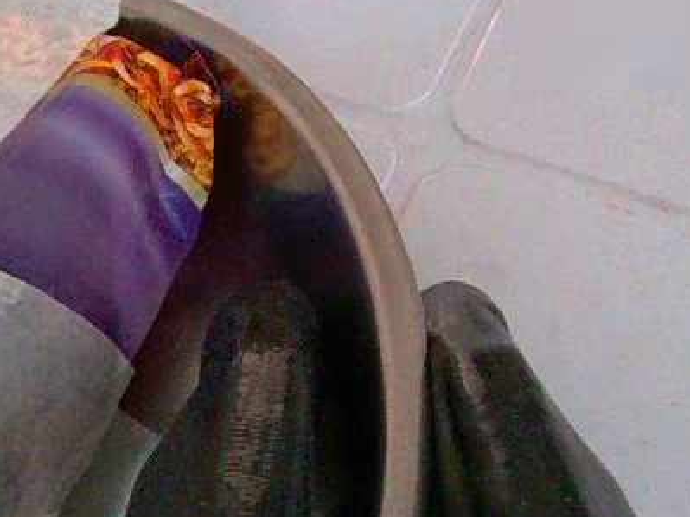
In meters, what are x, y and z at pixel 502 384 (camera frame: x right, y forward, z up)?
(0.015, 0.069, -0.012)

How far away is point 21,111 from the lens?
106 mm

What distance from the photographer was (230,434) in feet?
0.206

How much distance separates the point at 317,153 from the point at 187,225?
0.026 m

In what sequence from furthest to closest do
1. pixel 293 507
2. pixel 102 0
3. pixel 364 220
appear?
pixel 102 0 → pixel 364 220 → pixel 293 507

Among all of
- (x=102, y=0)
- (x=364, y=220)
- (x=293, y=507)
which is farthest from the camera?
(x=102, y=0)

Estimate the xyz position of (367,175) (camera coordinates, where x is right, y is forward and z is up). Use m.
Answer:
(0.003, 0.098, 0.011)

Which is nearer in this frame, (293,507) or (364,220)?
(293,507)

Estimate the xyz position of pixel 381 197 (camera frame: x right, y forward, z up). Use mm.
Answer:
(5, 95, 8)

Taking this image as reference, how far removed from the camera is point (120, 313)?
10.0 centimetres

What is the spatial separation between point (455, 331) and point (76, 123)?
6.8cm

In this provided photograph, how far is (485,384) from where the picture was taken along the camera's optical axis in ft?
0.227

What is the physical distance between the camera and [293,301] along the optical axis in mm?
79

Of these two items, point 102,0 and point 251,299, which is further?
point 102,0

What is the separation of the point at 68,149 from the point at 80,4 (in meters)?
0.037

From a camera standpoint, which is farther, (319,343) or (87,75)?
(87,75)

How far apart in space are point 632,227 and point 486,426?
0.072m

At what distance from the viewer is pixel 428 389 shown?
76mm

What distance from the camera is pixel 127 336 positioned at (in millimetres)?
102

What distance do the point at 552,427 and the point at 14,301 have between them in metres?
0.066

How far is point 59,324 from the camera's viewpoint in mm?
91

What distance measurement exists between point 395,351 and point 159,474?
2.9 cm

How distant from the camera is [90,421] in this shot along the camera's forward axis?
9.6 cm
